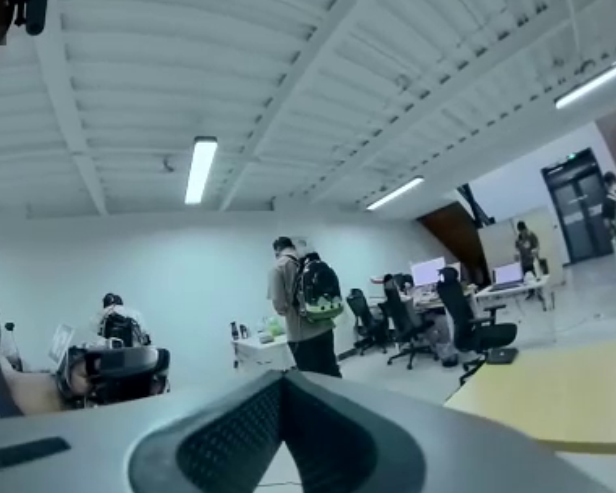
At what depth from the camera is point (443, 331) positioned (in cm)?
308.3

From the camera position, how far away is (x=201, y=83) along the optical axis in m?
1.68

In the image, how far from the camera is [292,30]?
143.1 cm

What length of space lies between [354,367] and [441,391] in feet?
5.11

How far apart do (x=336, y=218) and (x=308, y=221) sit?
2.187ft

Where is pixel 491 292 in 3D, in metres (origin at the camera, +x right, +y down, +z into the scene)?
(2.032, 0.480, 2.387)

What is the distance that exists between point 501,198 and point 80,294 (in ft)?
31.18

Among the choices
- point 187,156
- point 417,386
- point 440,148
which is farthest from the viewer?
point 440,148

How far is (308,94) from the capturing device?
6.929 feet

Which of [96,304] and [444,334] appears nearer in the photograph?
[96,304]

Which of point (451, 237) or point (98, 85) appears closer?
point (98, 85)

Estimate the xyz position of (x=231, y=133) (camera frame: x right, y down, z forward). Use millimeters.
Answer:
(-786, -1195, 2383)

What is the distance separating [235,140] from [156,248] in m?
1.87

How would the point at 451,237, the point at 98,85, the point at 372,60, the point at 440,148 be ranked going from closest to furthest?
the point at 98,85 → the point at 372,60 → the point at 440,148 → the point at 451,237

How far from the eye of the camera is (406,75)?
6.718 ft

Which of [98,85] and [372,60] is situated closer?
[98,85]

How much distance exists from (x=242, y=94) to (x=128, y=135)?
1174mm

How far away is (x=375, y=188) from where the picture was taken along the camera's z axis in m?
4.81

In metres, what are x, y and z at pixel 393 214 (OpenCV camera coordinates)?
(1.969, -0.735, 5.593)

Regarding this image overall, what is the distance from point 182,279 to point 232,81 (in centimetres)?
253.4

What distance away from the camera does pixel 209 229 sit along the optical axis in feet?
11.58

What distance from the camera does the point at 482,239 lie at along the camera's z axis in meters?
5.68

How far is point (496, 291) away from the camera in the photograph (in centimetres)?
238.2
